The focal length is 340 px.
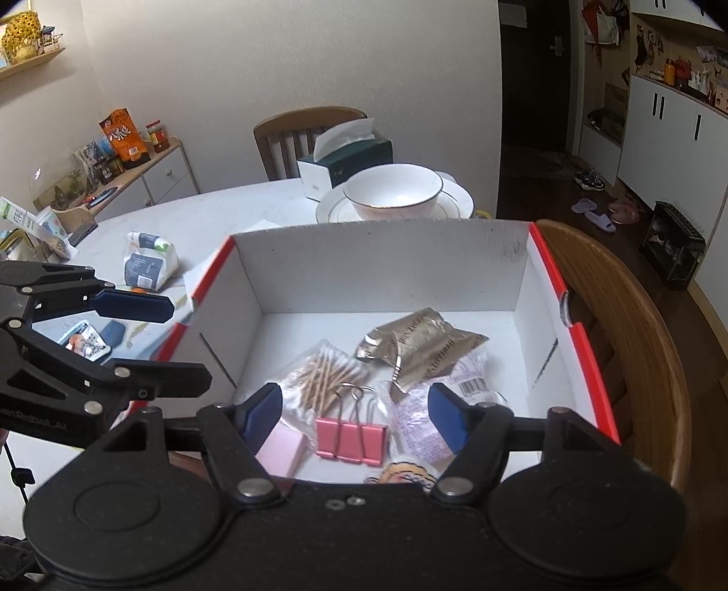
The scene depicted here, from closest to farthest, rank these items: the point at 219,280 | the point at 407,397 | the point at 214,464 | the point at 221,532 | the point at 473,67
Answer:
the point at 221,532, the point at 214,464, the point at 407,397, the point at 219,280, the point at 473,67

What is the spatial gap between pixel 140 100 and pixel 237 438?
159.5cm

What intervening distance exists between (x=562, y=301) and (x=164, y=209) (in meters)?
0.797

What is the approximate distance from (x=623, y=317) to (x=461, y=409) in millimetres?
330

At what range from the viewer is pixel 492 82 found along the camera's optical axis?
941 mm

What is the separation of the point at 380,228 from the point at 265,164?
113.7 cm

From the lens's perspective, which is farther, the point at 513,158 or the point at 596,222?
the point at 513,158

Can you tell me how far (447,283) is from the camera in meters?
0.315

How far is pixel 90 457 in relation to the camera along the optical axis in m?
0.053

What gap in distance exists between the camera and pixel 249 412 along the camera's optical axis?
0.109 m

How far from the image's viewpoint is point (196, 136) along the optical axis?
45.76 inches

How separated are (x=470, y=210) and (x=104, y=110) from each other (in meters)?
1.610

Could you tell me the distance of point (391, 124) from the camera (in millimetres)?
1115

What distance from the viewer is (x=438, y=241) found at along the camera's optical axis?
286 millimetres

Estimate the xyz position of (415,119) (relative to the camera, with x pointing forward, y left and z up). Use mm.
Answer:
(1092, -214, 706)

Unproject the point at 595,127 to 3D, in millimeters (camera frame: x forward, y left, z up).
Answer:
(1863, -1853, 1433)

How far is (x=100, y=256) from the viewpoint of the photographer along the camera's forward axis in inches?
23.24

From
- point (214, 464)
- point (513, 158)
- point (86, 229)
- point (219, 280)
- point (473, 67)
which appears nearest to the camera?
point (214, 464)

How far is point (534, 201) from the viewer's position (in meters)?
1.872

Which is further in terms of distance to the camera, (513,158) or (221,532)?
(513,158)

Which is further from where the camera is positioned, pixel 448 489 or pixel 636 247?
pixel 636 247

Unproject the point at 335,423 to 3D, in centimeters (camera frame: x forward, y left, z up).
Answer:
(24.7, 1.7, -8.4)

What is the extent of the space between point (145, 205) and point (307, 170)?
33.31 inches
